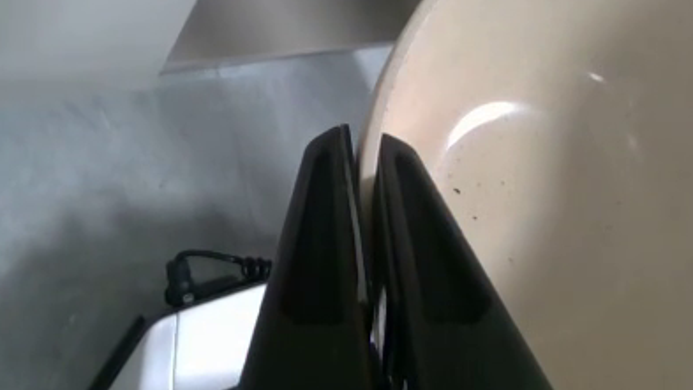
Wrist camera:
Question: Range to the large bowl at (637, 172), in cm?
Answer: Roughly 17.8 centimetres.

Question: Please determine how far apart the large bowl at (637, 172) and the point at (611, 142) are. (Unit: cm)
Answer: Roughly 1.2 centimetres.

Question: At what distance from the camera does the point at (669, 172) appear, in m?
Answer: Roughly 0.175 metres.

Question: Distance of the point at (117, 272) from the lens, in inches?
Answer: Roughly 29.0 inches.

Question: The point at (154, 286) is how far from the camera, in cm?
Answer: Roughly 75.5 centimetres.

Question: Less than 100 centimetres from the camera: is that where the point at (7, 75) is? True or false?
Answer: True.

